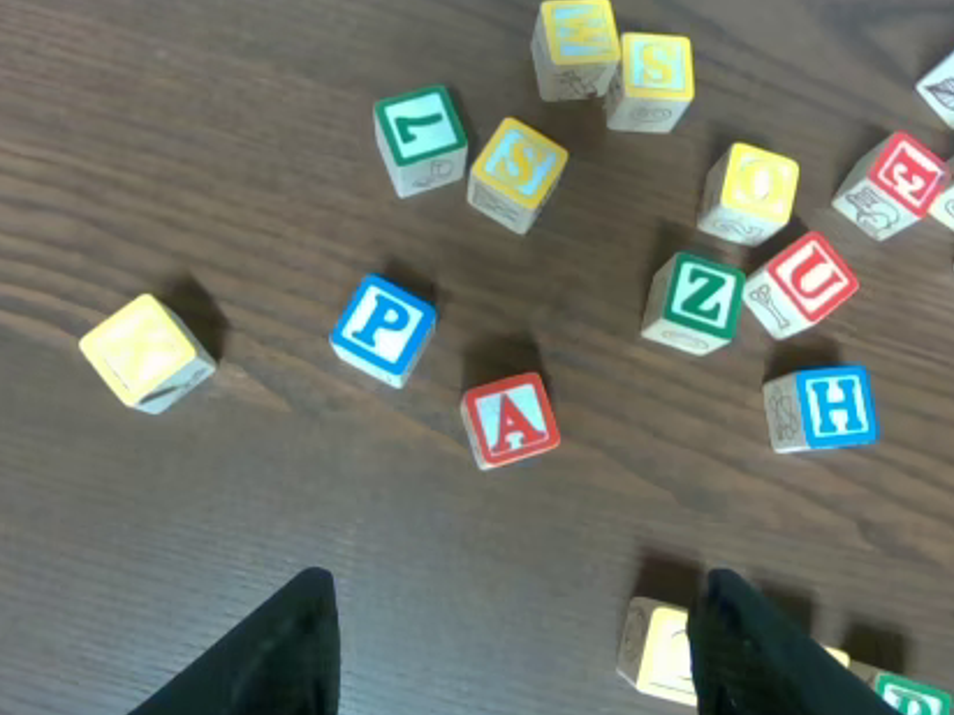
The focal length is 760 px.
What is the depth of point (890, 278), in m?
0.34
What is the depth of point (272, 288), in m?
0.31
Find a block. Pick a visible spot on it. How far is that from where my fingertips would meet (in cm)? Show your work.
Where the fingertips would meet: pixel (502, 614), depth ≈ 9.5 cm
Block: pixel (517, 170), depth ≈ 29.7 cm
Ahead = object depth - fingertip depth = 29.7 - 9.5 = 20.2 cm
Right of the fingertips ≈ 0.4 cm
Down from the fingertips ≈ -10.4 cm
Distance = √(ahead² + right² + down²) = √(20.2² + 0.4² + (-10.4)²) = 22.7 cm
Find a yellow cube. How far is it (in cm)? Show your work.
Pixel: (651, 91)
Edges: (650, 35), (650, 130)
Size in pixels = 130 - 35 = 95 px
Real size ≈ 3.9 cm
Distance = focal length · real size / size in pixels = 760 · 3.9 / 95 = 31.2 cm
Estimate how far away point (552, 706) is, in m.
0.29
